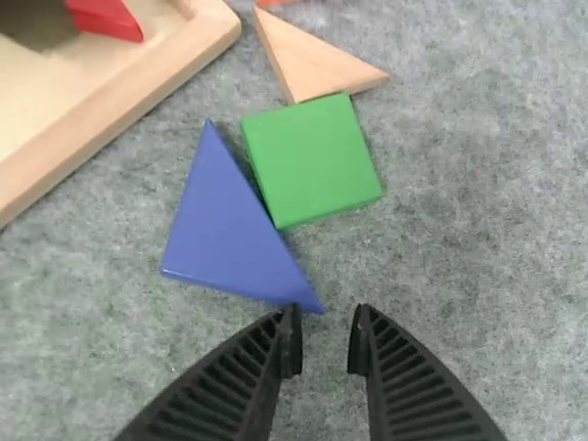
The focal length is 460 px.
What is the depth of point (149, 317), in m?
0.135
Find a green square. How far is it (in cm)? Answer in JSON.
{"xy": [311, 158], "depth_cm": 14.3}
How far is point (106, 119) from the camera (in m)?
0.136
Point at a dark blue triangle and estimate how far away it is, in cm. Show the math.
Position in the image: (229, 230)
Opposite edges: (167, 276), (267, 214)
Size in the image = sqrt((267 - 167)^2 + (276 - 214)^2) = 118 px
Real size: about 3.3 cm
Distance from the camera = focal length * real size / size in the image = 460 * 3.3 / 118 = 12.9 cm
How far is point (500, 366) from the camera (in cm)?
15.9
